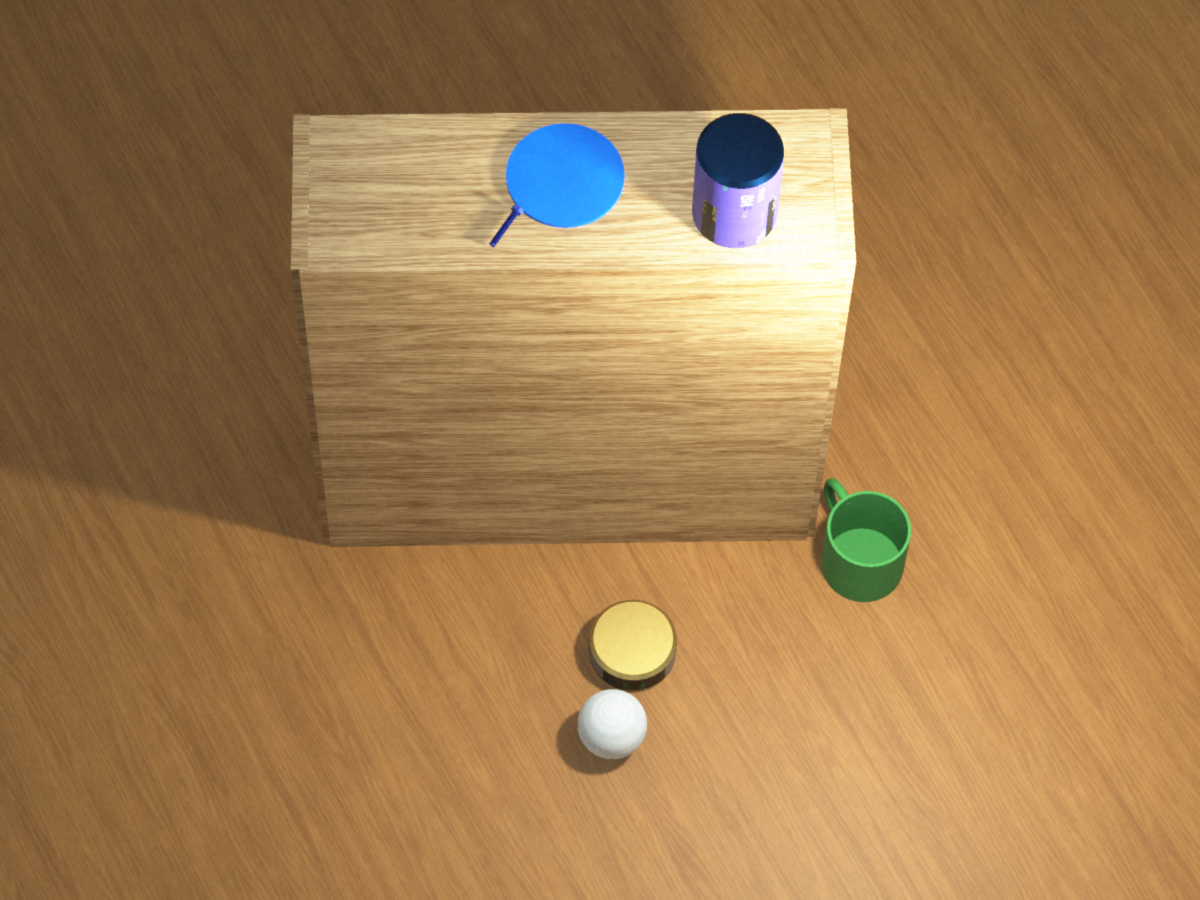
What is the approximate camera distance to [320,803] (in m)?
3.636

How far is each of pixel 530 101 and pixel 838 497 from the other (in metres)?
0.583

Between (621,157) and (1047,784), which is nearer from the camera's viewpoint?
(621,157)

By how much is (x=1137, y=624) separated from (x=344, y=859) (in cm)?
80.9

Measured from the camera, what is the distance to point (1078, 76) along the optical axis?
401.4 cm

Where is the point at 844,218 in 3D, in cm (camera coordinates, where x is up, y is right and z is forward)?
(20.0, 21.2, 329.2)

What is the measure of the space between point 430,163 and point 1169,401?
0.919m

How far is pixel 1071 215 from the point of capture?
155.05 inches

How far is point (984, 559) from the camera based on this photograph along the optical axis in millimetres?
3761

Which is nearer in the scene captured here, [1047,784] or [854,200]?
[1047,784]

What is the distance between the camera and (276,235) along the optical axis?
3914 mm

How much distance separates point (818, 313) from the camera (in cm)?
334.7

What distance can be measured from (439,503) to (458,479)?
5.6cm

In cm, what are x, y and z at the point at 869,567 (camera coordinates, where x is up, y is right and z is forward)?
(-11.3, 26.0, 366.5)

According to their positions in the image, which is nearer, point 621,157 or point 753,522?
point 621,157

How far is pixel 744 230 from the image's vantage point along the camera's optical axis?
3246 mm

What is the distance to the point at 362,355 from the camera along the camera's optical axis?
3398 millimetres
